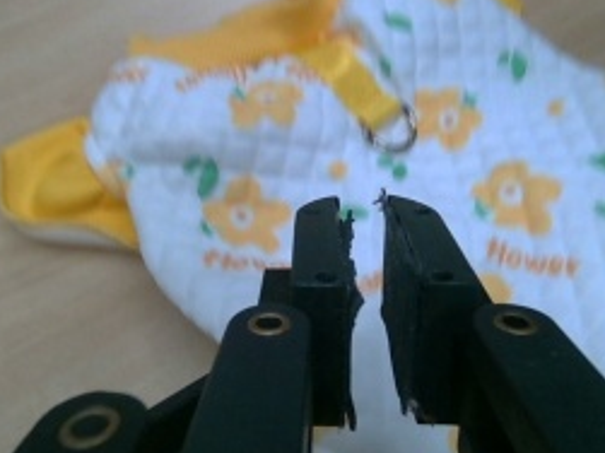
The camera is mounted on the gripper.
> Depth of pixel [550, 261] from the viewer?
[A] 6.5 inches [B] 12.9 inches [C] 3.3 inches
[A]
> What's nearer the camera in this picture, pixel [490, 273] or pixel [488, 418]?
[A] pixel [490, 273] [B] pixel [488, 418]
[B]
> depth of pixel [451, 87]
[A] 14.6 inches [B] 8.2 inches [C] 4.6 inches [D] 25.9 inches
[B]
> What's the camera's distance to pixel [37, 218]?
[A] 6.9 inches [B] 14.9 inches [C] 32.1 inches
[A]
> Are the camera and pixel [275, 80] separated by more than 14 inches?
[A] No [B] Yes
[A]
